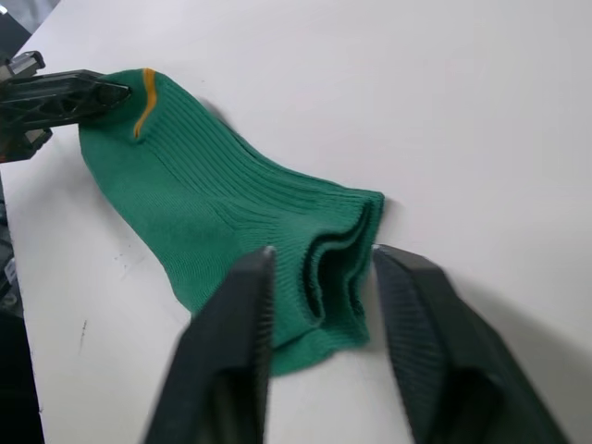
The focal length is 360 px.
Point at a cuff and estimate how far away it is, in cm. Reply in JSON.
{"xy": [338, 260], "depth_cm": 13.1}
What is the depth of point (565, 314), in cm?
10.3
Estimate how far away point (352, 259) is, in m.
0.133
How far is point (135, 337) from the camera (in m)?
0.183
